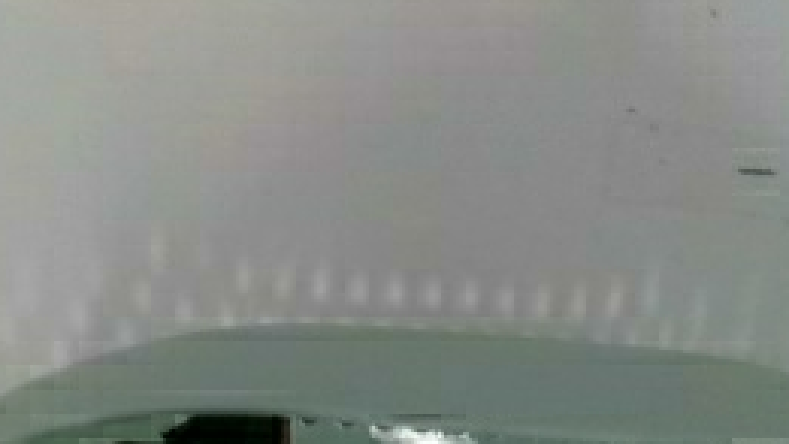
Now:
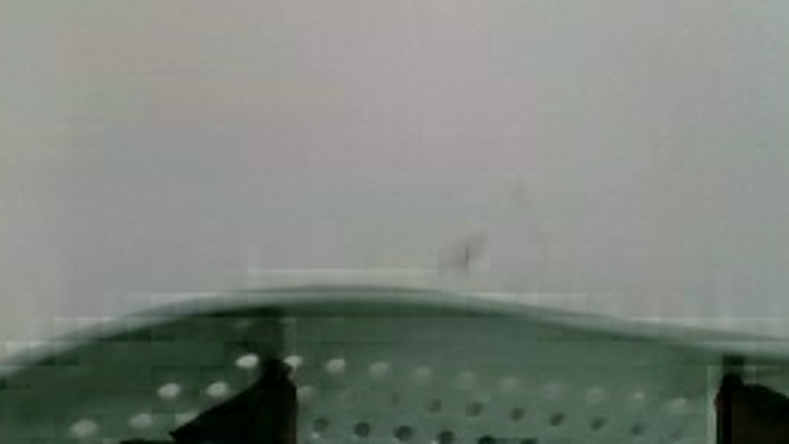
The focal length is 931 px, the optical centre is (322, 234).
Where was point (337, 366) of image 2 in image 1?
out of view
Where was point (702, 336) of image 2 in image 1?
out of view
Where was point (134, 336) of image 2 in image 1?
out of view
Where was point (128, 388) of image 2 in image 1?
out of view
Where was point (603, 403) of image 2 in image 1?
out of view
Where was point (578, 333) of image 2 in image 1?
out of view
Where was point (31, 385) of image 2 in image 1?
out of view
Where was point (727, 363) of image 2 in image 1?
out of view
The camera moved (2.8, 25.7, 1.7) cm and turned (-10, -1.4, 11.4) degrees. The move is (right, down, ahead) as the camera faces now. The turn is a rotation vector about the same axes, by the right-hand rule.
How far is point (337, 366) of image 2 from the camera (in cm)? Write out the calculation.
Match in image 1: out of view, so can't triangulate
Depth ≈ 18.7 cm
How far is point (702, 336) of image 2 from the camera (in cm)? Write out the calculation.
Match in image 1: out of view, so can't triangulate
Depth ≈ 18.6 cm
